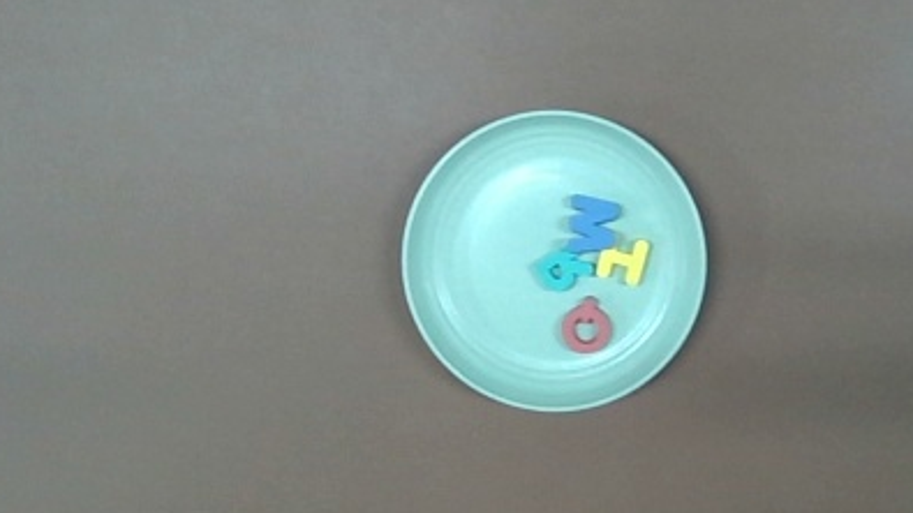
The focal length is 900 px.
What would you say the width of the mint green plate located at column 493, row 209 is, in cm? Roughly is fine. 20 centimeters.
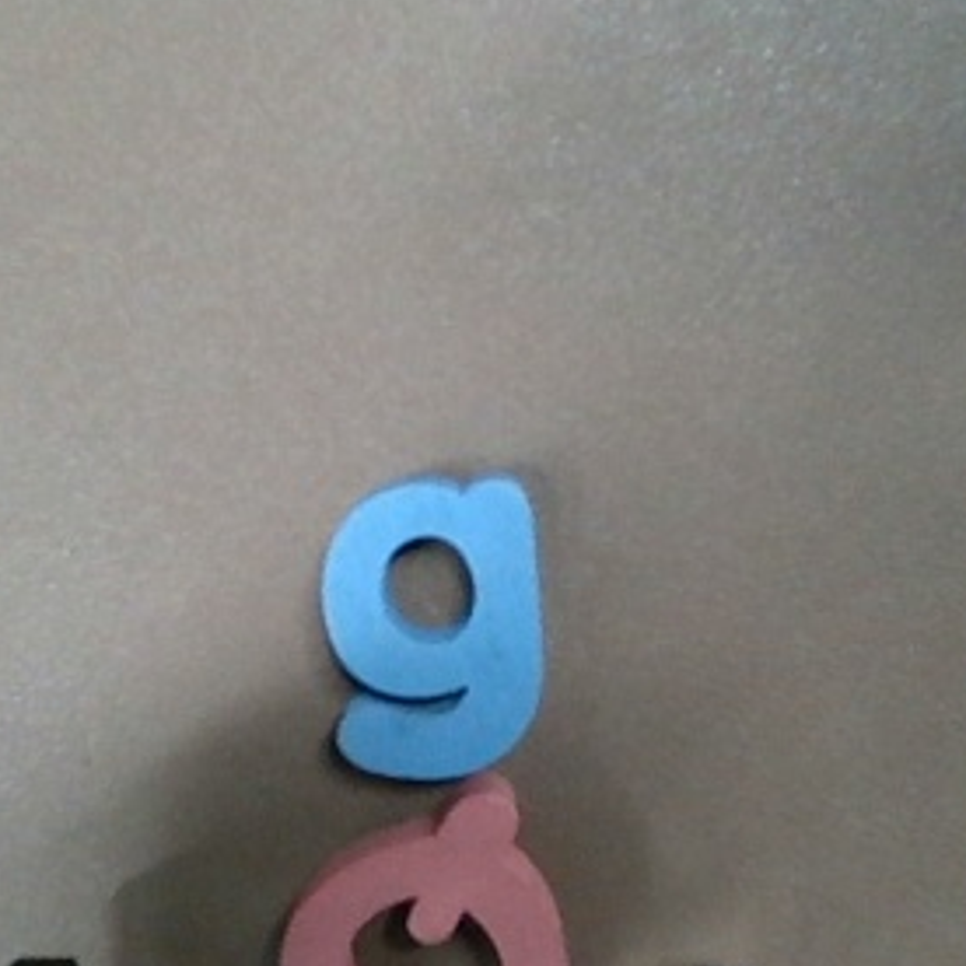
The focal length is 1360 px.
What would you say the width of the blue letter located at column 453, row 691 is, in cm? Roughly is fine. 2 centimeters.
